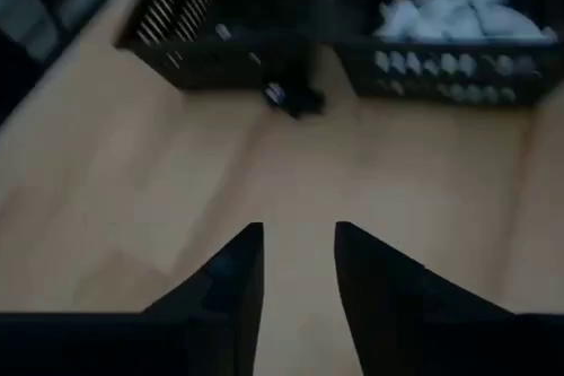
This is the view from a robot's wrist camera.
Operator: Is the target, the dark-piece basket @ (x=219, y=42), left or right of where the fingers are? Tell me briefly.
Robot: Left, as far as I can tell.
Operator: I'm the arm. In my wrist camera, how far is the dark-piece basket @ (x=219, y=42) above or below where I'm pointing? Answer in a sentence.
Robot: You need 0.053 meters up.
Operator: Robot self-check: advance 0.2 meters in gripper direction; still short of the dark-piece basket @ (x=219, y=42)?
Robot: no
